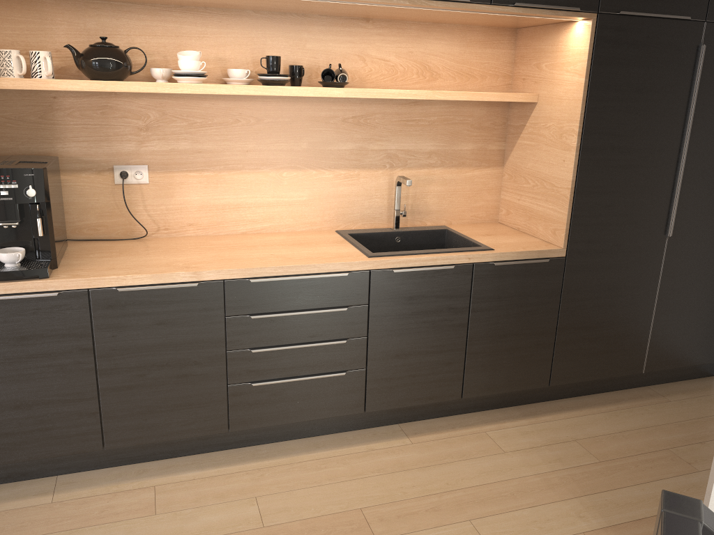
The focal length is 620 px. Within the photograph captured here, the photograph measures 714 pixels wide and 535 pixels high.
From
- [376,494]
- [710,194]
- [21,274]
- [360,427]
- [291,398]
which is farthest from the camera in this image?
[710,194]

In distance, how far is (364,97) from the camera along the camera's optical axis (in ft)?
9.14

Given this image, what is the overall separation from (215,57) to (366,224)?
1.09 metres

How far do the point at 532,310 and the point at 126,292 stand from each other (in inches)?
72.7

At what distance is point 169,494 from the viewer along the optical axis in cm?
243

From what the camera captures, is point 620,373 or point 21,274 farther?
point 620,373

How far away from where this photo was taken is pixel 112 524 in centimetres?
226

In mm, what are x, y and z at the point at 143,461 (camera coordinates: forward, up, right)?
(2629, -826, -909)

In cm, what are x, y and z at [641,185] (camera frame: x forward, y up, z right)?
(300, 40, 138)

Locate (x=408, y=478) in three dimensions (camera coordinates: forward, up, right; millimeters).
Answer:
(2582, -881, 214)

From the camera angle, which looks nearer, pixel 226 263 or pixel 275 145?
pixel 226 263

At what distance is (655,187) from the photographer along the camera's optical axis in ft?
9.93

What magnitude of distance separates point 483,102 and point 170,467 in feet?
7.68

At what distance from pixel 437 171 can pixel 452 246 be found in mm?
417

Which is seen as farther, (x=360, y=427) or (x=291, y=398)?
(x=360, y=427)

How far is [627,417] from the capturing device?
312 centimetres

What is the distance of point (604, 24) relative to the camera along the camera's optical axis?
2688 mm

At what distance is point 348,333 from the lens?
2713 mm

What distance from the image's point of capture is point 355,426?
2923mm

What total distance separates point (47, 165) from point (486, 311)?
196 centimetres

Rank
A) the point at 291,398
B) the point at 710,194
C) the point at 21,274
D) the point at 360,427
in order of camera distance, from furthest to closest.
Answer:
1. the point at 710,194
2. the point at 360,427
3. the point at 291,398
4. the point at 21,274

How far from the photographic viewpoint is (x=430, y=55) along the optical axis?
3.09 m

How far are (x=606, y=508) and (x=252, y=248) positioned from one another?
1.82 metres
